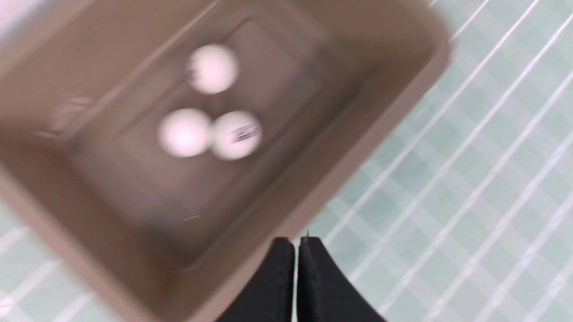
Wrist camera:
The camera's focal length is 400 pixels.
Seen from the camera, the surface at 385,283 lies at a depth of 36.2 cm.
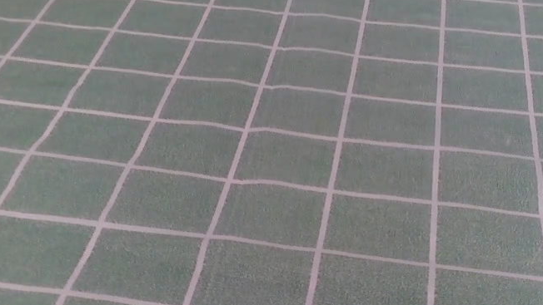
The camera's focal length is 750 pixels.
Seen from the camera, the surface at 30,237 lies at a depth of 31.9 cm.
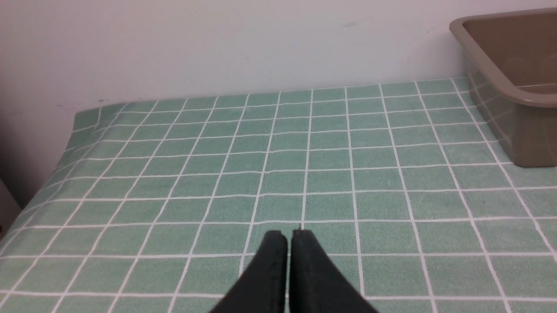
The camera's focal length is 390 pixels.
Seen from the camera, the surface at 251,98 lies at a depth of 56.5 cm.
